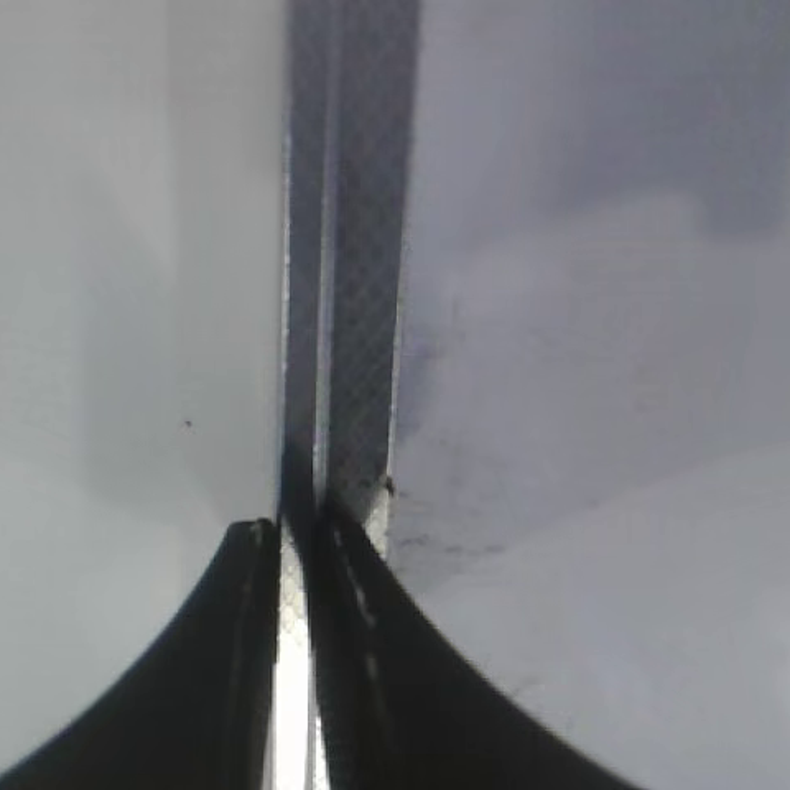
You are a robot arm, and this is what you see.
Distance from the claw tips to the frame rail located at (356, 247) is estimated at 5.5 cm.
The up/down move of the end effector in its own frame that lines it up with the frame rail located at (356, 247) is 4.9 cm up.
